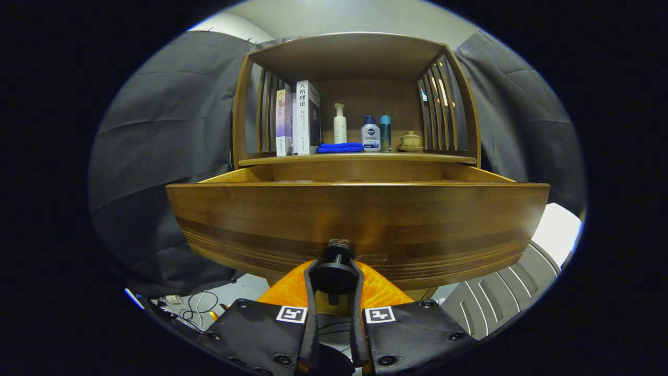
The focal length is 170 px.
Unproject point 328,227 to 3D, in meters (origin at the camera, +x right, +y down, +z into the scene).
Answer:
(-0.008, 0.031, 0.137)

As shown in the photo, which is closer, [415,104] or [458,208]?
[458,208]

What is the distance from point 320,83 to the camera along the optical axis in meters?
0.57

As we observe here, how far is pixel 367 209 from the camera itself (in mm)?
128

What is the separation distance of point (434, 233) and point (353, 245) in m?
0.07

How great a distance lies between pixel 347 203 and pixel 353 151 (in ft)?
1.29

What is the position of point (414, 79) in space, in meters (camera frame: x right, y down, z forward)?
(0.309, -0.539, 0.483)

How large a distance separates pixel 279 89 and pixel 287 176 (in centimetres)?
40.7

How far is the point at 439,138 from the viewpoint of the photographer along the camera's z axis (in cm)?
43.6

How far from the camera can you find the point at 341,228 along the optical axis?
136 mm

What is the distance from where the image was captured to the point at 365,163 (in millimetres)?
377

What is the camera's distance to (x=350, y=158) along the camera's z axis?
1.061 feet

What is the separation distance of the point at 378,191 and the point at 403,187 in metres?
0.02

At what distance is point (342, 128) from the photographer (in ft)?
1.74

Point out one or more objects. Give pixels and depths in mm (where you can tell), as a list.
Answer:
- countertop [360, 157]: 316 mm
- white pump bottle [339, 124]: 525 mm
- folded blue cloth [340, 150]
- small lidded pot [410, 141]: 503 mm
- wooden drawer [360, 219]: 131 mm
- slim blue bottle [385, 133]: 512 mm

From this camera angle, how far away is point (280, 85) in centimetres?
49.4

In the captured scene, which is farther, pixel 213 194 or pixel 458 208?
pixel 213 194

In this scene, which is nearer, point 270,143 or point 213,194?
point 213,194
